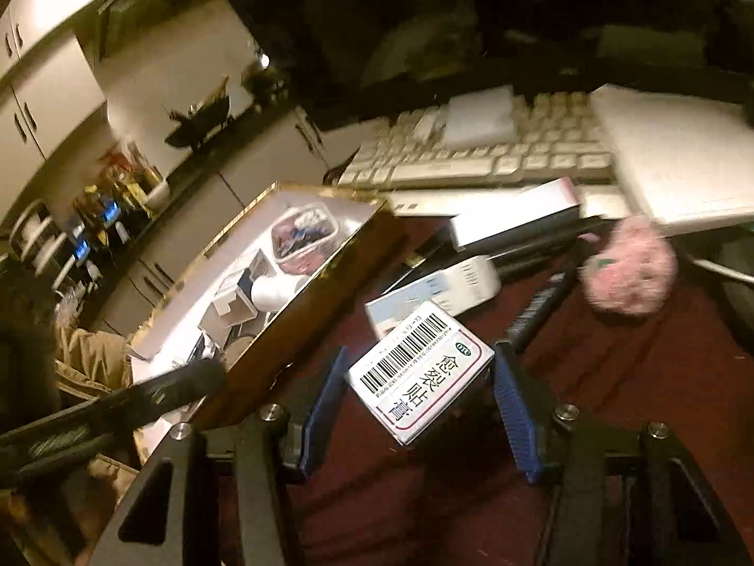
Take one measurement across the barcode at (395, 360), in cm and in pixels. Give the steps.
Physical size ≈ 3.5 cm
Opposite edges: (367, 387), (439, 319)
Apparent size = √((439 - 367)² + (387 - 319)²) = 99 px
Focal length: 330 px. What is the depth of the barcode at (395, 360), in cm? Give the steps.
Depth = focal length · physical size / apparent size = 330 · 3.5 / 99 = 11.7 cm
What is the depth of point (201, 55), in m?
1.025
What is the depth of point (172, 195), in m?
0.814
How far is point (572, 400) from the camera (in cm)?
14.4
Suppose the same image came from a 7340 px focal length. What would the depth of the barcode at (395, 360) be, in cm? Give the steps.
Depth = focal length · physical size / apparent size = 7340 · 3.5 / 99 = 259.5 cm
